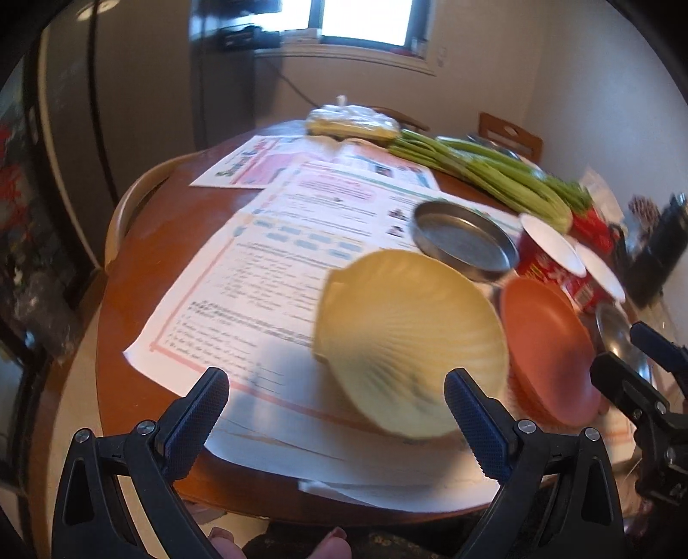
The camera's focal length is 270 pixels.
Operator: Quick one: depth of the yellow shell-shaped plate at (413, 336)? No need to be exact.
Robot: About 0.20 metres
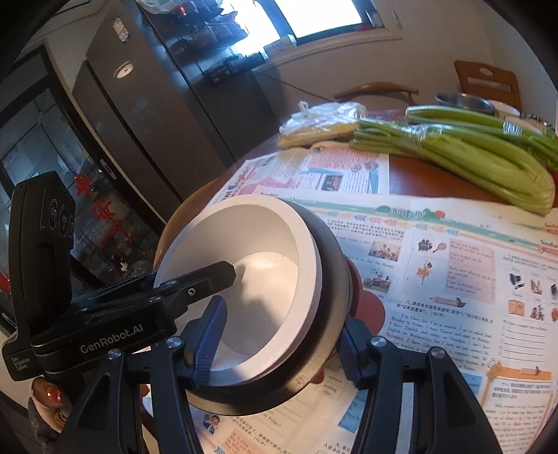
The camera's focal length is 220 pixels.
Operator: Quick one: depth of the dark fridge at (140, 87)? No need to be exact.
Robot: About 0.62 metres
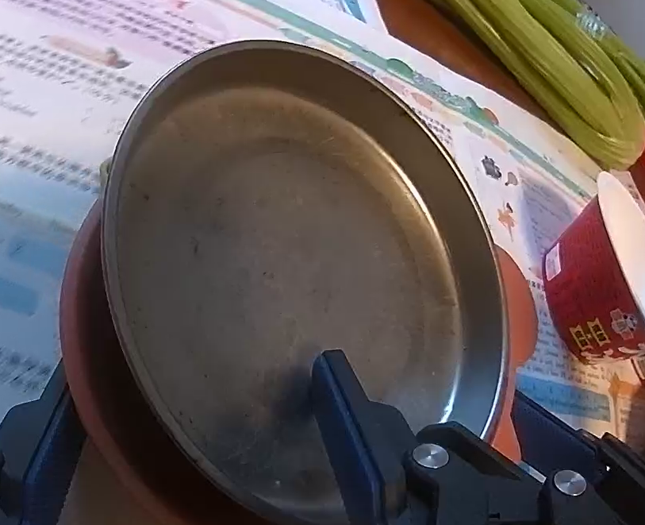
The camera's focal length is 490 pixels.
Operator: Quick one: depth of the metal plate at (282, 247)? No need to be exact.
Robot: About 0.14 metres
